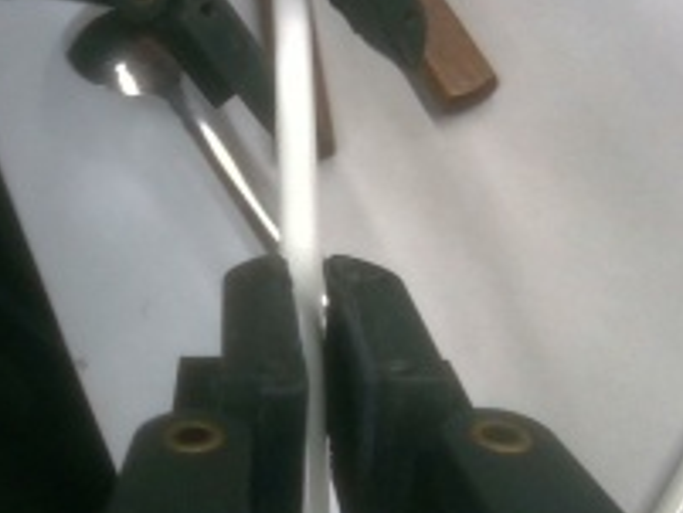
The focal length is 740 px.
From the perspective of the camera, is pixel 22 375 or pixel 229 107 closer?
pixel 229 107

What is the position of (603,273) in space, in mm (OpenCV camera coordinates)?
(64, 4, 194)

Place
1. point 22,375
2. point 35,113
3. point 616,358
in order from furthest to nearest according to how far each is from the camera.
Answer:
point 22,375, point 35,113, point 616,358

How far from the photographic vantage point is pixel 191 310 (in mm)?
193

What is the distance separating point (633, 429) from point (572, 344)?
0.02 meters

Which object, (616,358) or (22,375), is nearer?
(616,358)

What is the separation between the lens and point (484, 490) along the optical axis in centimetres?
6.2

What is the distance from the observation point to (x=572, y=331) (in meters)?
0.19

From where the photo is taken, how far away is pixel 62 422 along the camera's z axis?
231 millimetres

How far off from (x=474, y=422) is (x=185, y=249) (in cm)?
14.0

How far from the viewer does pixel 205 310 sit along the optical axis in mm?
194

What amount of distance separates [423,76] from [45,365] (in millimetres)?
154

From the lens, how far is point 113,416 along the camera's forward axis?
0.19 metres

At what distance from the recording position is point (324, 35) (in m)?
0.21

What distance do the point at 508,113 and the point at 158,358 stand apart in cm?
11.4

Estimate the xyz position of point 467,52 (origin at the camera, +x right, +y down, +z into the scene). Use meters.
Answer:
(0.032, -0.053, 0.200)

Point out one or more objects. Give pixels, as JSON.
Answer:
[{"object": "white rod", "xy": [297, 96]}]

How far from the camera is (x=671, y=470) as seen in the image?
0.18 meters
